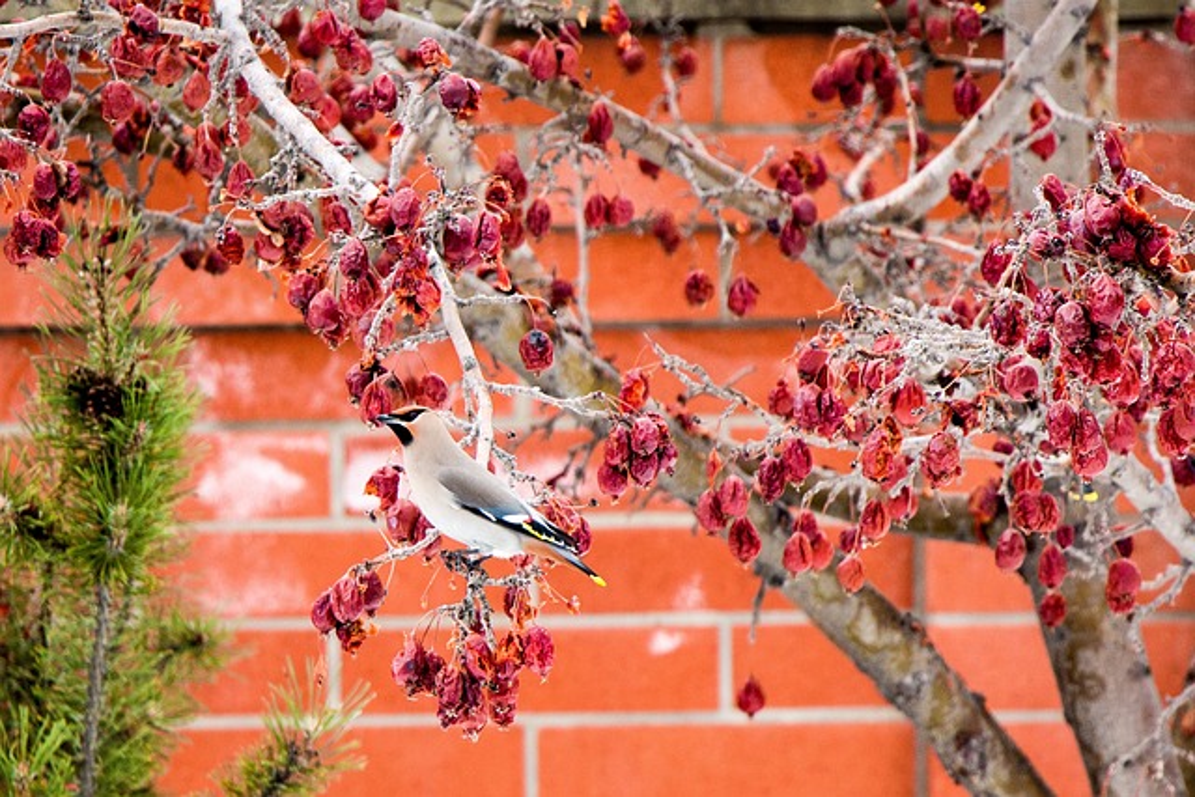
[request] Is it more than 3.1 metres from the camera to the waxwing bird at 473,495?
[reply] no
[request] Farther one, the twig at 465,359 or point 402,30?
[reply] Point 402,30 lies farther out.
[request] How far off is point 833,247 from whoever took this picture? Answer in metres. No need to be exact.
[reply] Maybe 2.1 metres.
